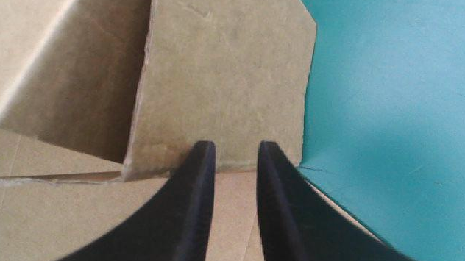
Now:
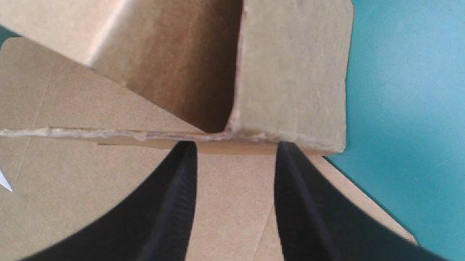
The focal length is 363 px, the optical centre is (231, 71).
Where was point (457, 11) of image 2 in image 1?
[412, 23]
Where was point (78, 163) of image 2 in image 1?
[59, 196]
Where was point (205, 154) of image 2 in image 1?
hidden
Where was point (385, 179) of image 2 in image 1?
[358, 191]
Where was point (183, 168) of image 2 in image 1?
on the gripper
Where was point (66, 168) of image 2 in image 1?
[47, 202]
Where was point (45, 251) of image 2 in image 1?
on the gripper
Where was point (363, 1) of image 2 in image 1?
[324, 18]
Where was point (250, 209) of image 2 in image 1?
[231, 231]
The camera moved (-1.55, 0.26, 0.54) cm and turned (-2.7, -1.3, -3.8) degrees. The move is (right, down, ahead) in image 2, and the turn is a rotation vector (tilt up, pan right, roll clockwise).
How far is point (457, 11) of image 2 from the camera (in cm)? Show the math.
Match in image 1: (412, 23)
Lens distortion: small
Corrected for the turn = (412, 23) rotated by (2.7, 1.3, 3.8) degrees = (427, 17)
Shift in x = 427 − 457 = -30 px
Pixels from centre = 427 − 231 = 196 px
Depth = (focal length × move right − pixels from centre × move ahead) ÷ shift = (363 × (-1.55) − 196 × 0.54) ÷ (-30) = (-562.65 − 105.84) ÷ (-30) = -668.49 ÷ (-30) = 22.3 cm
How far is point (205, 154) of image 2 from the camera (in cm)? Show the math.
Match in image 1: hidden, so can't triangulate
Depth by eye ≈ 29.2 cm
